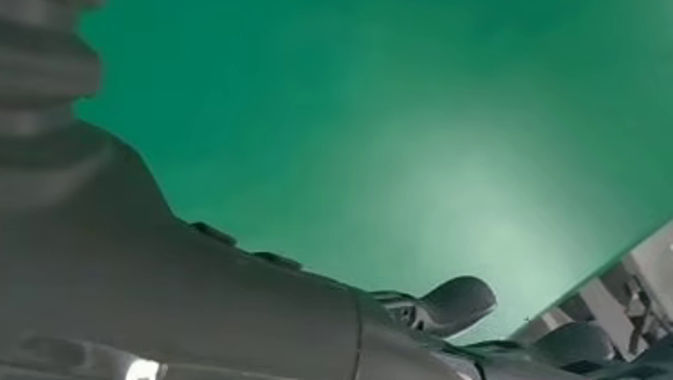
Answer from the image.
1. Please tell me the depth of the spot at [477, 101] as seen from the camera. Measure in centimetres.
42.6
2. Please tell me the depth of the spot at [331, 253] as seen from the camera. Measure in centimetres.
47.7
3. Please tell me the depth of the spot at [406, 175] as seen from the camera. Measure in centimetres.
45.0
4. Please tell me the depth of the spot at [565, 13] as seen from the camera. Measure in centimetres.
39.9
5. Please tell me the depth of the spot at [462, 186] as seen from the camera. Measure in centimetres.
47.9
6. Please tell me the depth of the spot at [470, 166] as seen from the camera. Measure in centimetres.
46.7
